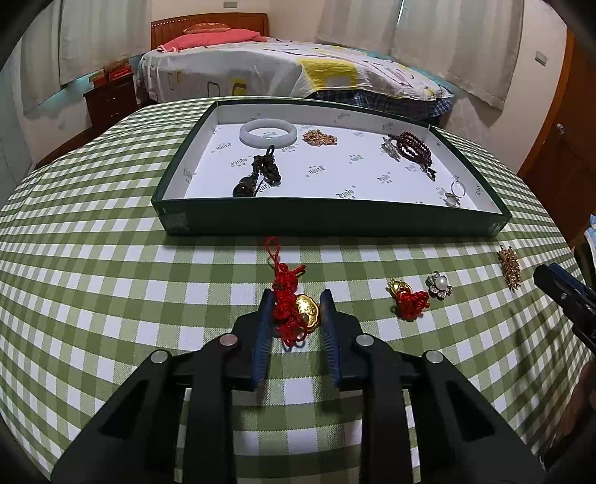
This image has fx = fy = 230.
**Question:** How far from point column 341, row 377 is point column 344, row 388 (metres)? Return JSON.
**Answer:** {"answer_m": 0.005}

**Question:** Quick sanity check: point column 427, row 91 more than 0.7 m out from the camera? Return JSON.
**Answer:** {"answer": true}

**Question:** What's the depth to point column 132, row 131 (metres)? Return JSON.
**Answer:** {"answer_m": 0.266}

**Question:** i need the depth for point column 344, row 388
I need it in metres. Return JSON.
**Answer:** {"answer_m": 0.065}

